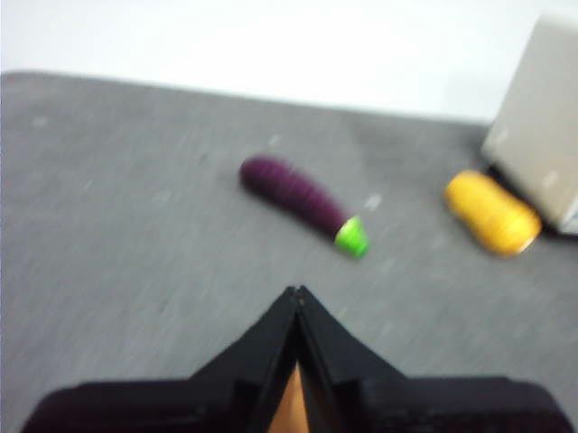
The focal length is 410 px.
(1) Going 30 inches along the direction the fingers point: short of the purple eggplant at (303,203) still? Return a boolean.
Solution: false
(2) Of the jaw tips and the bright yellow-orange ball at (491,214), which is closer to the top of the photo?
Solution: The bright yellow-orange ball at (491,214) is closer to the top edge than the jaw tips.
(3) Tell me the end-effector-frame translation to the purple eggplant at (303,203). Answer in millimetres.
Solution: The TCP reaches the purple eggplant at (303,203) after a tool-frame translation of 7 millimetres to the right, 57 millimetres down and 275 millimetres forward.
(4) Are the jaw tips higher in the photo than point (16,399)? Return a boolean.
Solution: True.
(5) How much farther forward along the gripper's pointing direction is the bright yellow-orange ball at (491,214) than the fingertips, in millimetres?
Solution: 291 millimetres or so.
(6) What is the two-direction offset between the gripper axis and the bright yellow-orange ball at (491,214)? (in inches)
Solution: It's 7.9 inches to the right and 2.9 inches down in the gripper's frame.
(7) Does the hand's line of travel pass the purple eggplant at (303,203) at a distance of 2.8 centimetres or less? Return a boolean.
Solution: false
